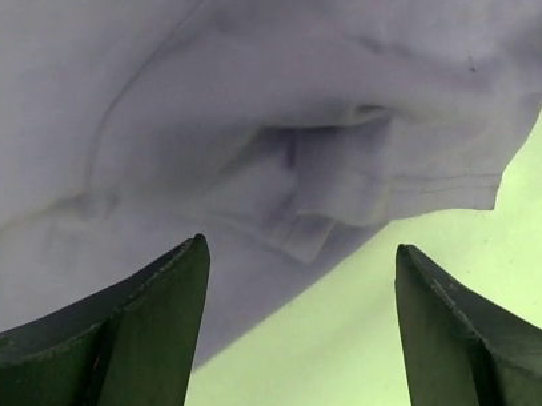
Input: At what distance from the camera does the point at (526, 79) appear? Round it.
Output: 0.22 m
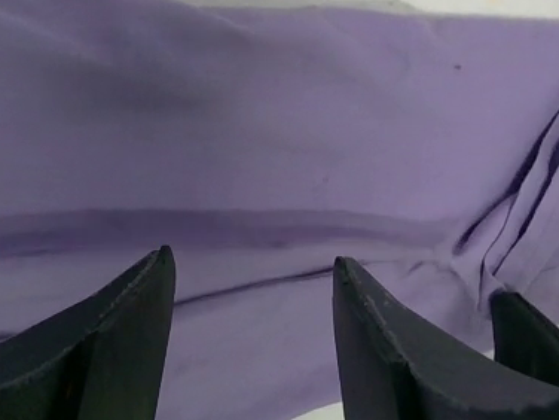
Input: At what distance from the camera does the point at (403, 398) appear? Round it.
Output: 0.07 m
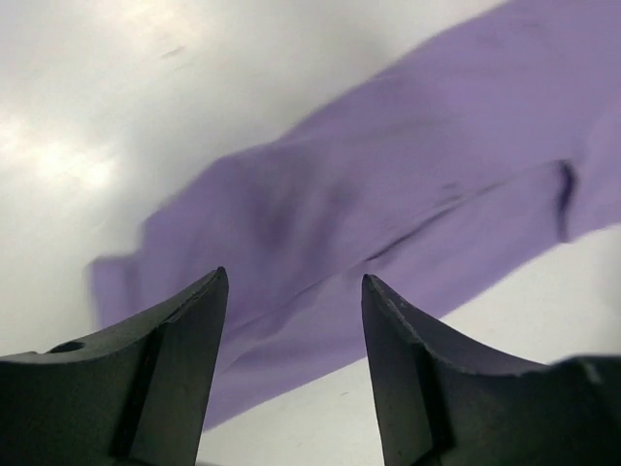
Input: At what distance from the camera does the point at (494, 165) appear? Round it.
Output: 0.31 m
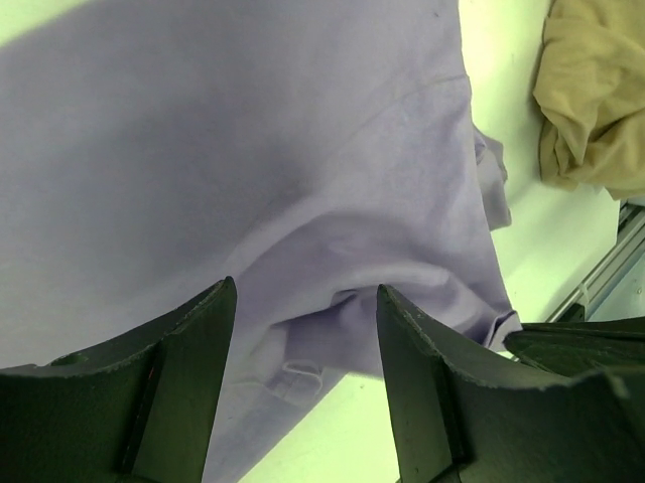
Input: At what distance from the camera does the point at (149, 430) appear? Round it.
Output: 0.08 m
